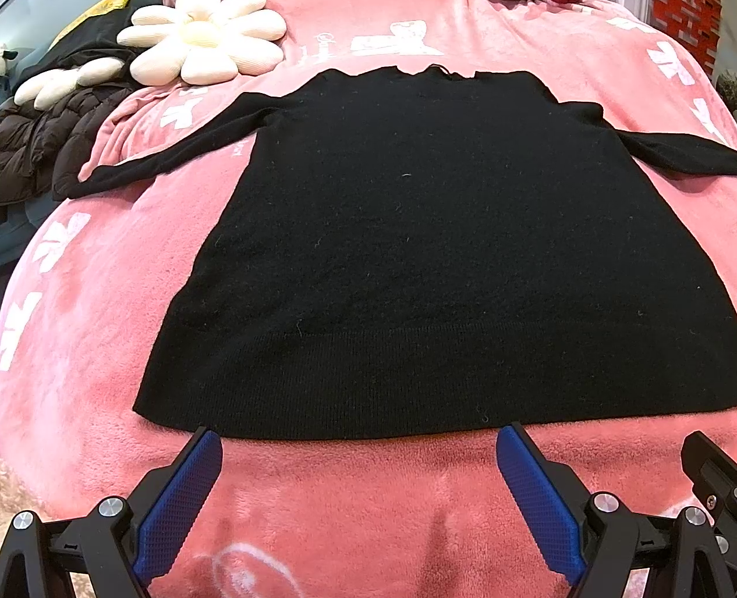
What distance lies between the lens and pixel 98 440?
0.169 m

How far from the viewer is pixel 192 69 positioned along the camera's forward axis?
0.701 metres

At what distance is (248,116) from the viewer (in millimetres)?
364

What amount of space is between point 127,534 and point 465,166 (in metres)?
0.279

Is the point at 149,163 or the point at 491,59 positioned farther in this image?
the point at 491,59

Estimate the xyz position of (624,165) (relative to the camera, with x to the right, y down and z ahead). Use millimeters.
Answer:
(227, -125, 247)

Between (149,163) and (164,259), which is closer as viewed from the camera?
(164,259)

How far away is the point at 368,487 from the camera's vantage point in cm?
14.7

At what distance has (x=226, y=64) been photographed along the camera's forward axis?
752 mm

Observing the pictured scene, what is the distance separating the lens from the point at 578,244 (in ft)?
0.640

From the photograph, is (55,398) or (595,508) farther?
(55,398)

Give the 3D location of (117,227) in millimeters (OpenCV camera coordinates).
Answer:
(-298, -93, 350)

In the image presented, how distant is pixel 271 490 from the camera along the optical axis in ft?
0.489

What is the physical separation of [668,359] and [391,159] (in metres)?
0.233

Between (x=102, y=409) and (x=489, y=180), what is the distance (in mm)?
310

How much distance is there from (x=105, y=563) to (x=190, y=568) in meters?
0.120

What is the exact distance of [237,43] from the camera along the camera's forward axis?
31.12 inches

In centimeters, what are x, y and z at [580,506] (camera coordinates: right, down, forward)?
(5.2, 4.9, 6.6)

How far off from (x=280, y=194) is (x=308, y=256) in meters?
0.070

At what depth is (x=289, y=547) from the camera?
5.22 inches

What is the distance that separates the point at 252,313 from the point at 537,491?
6.46 inches

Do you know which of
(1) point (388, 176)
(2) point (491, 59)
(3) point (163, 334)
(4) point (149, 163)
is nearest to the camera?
(3) point (163, 334)

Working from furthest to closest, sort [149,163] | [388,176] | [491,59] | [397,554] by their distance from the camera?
[491,59]
[149,163]
[388,176]
[397,554]
